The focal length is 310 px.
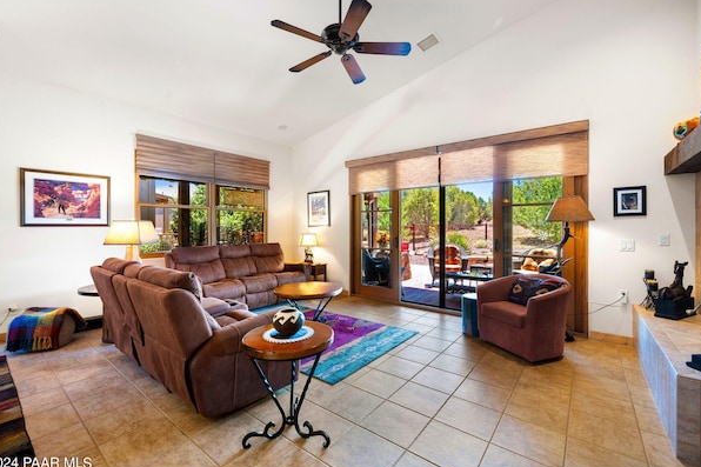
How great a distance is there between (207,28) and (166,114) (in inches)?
81.7

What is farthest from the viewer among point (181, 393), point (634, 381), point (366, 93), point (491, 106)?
point (366, 93)

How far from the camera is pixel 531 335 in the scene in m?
2.87

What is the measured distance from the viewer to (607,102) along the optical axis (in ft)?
11.2

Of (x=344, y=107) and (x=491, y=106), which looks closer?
(x=491, y=106)

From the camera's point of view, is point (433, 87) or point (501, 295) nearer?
point (501, 295)

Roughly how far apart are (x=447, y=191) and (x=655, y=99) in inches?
95.6

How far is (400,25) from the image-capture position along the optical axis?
3.62m

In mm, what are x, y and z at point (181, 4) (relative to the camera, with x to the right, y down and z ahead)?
(-1584, -2152, 2946)

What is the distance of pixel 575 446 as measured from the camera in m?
1.81

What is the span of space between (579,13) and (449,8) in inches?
58.9

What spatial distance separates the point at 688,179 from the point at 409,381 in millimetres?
3379

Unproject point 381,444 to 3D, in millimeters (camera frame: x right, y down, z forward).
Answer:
(185, 1252, 1846)

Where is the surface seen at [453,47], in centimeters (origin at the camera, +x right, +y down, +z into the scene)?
(139, -251, 422)

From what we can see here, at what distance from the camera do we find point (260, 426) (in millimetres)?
2034

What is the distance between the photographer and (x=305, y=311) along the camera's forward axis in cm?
480

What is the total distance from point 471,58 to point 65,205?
5.65 m

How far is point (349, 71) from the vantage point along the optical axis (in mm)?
3127

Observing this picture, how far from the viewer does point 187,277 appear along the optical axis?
208 cm

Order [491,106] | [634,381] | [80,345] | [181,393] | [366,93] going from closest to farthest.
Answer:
[181,393] < [634,381] < [80,345] < [491,106] < [366,93]

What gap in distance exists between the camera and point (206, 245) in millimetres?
5426

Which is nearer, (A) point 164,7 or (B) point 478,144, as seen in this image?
(A) point 164,7

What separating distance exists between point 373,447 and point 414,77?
4759 mm
